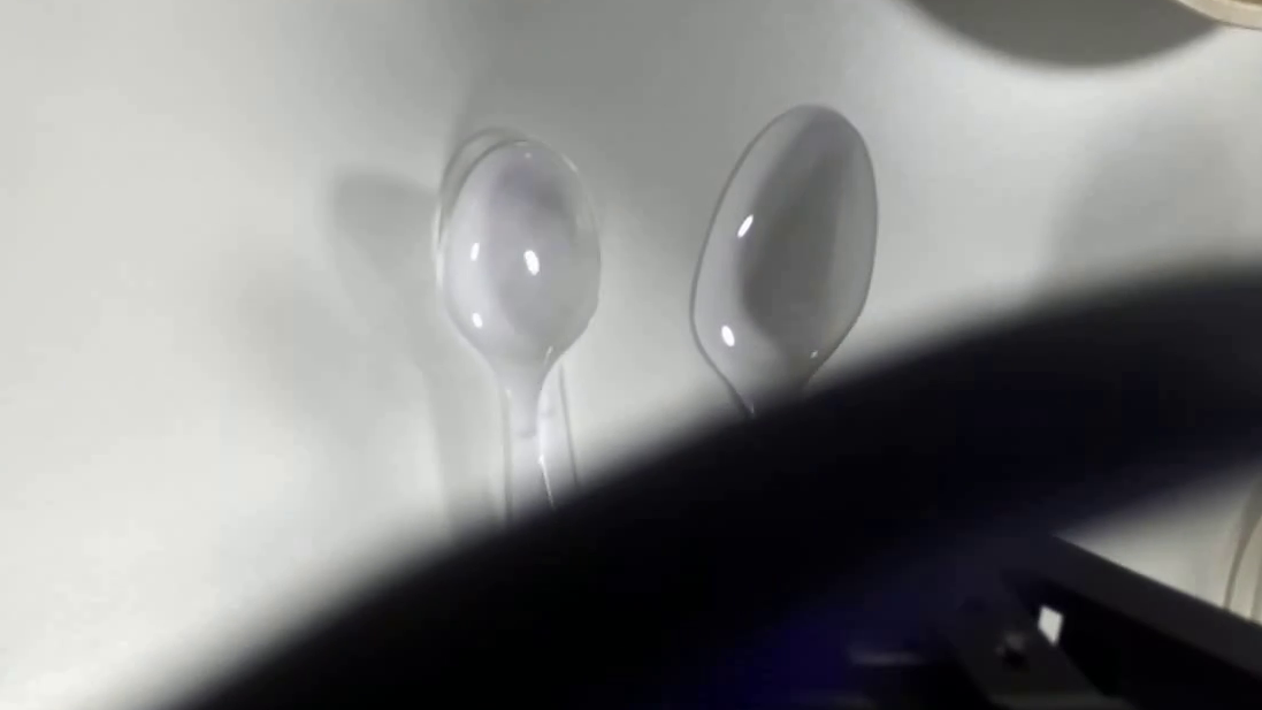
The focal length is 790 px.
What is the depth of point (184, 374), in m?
0.174
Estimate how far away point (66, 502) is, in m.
0.170
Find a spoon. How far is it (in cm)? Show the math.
Pixel: (786, 267)
Edges: (745, 408), (832, 110)
Span in the image = √((832 - 745)² + (408 - 110)²) = 310 px
Physical span ≈ 8.9 cm
Distance from the camera = focal length · physical span / span in the image = 790 · 8.9 / 310 = 22.7 cm
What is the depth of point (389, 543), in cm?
19.7
